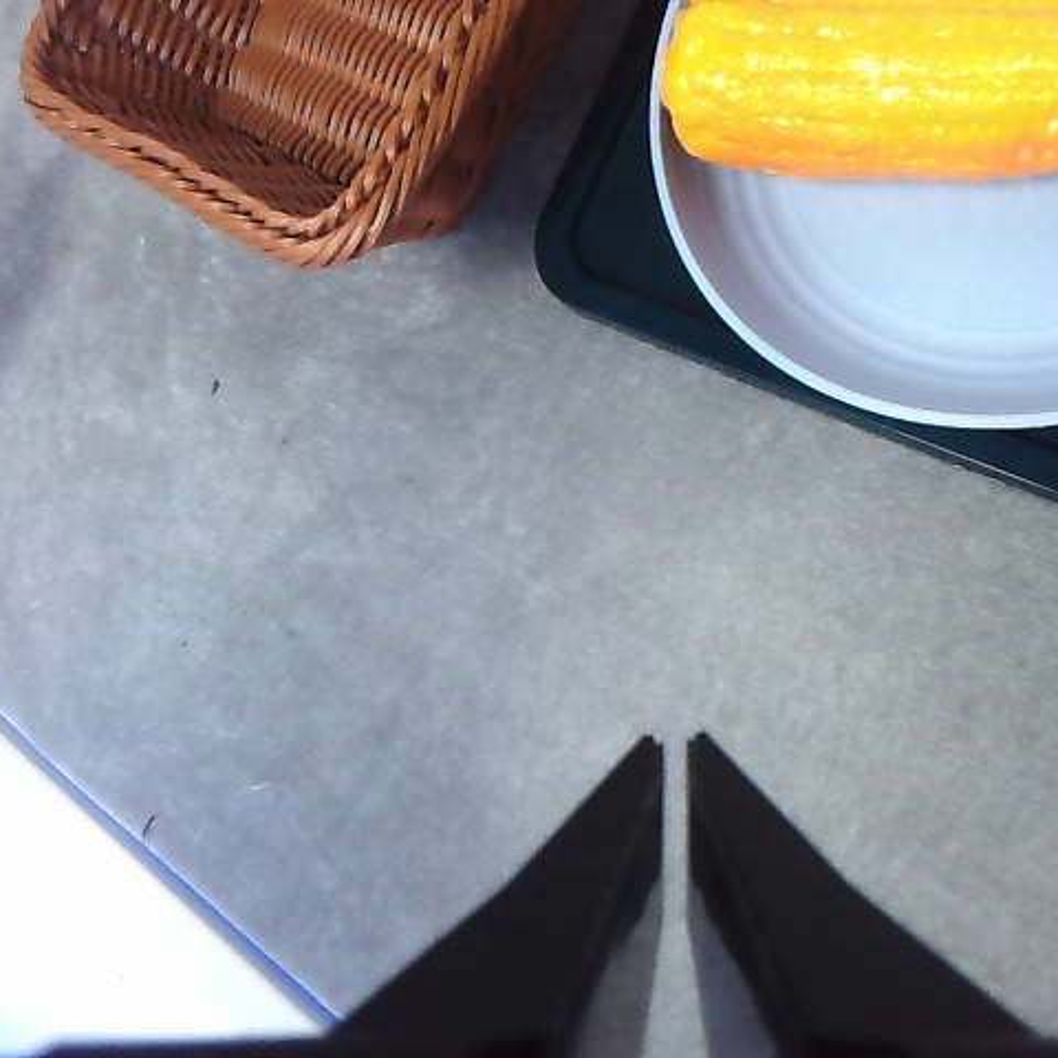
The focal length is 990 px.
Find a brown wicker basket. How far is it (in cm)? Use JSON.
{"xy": [281, 113], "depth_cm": 36.9}
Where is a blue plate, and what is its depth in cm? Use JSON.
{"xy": [1006, 309], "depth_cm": 25.9}
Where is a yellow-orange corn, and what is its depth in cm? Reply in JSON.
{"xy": [944, 91], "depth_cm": 23.5}
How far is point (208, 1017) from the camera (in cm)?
32.6
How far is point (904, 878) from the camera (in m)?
0.249
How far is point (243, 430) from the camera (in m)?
0.365
